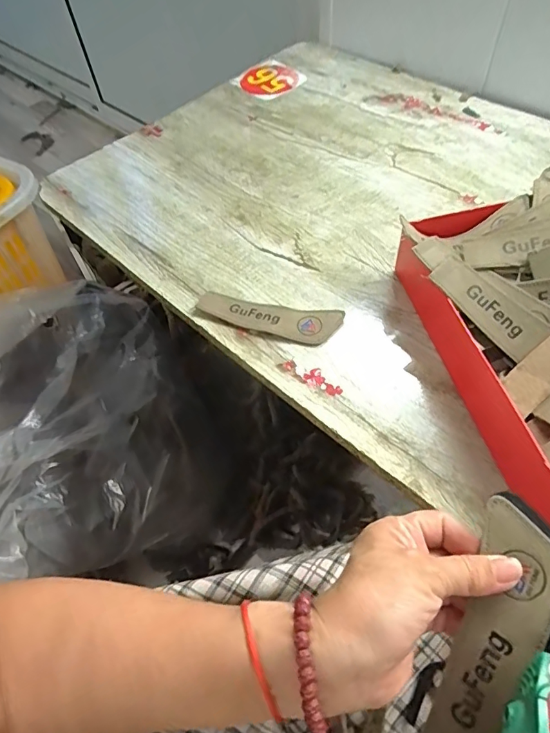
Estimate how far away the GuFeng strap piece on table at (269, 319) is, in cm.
49.3
